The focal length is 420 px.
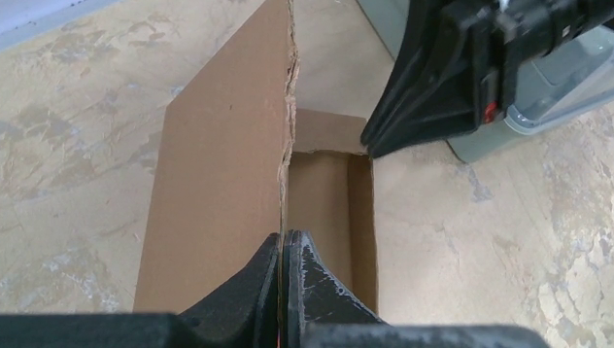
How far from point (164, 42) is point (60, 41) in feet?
0.353

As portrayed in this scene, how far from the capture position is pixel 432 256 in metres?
0.445

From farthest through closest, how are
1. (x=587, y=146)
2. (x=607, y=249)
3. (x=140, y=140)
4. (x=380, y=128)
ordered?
(x=587, y=146), (x=607, y=249), (x=140, y=140), (x=380, y=128)

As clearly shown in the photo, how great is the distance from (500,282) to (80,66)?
0.509 metres

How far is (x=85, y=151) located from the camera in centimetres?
40.7

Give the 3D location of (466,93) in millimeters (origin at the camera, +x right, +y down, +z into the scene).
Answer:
(109, -55, 282)

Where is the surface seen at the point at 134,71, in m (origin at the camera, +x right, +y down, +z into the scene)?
(-0.189, -0.112, 0.455)

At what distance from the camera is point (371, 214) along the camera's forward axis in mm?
418

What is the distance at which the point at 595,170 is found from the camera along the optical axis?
549mm

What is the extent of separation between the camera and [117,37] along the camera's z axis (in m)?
0.468

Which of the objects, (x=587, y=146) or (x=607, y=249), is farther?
(x=587, y=146)

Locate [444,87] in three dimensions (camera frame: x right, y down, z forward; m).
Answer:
(0.093, -0.059, 0.279)

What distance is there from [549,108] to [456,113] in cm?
15.6

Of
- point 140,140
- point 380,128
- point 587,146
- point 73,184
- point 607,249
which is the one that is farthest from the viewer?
point 587,146

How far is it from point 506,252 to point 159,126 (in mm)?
404

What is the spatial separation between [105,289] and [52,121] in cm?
17.8

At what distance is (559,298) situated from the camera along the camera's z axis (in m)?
0.458

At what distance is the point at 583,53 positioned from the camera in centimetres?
33.6

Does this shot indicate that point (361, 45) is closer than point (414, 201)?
No

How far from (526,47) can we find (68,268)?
393 millimetres

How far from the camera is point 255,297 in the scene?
8.8cm

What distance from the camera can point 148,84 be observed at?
1.485 feet

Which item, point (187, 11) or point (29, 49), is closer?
point (29, 49)
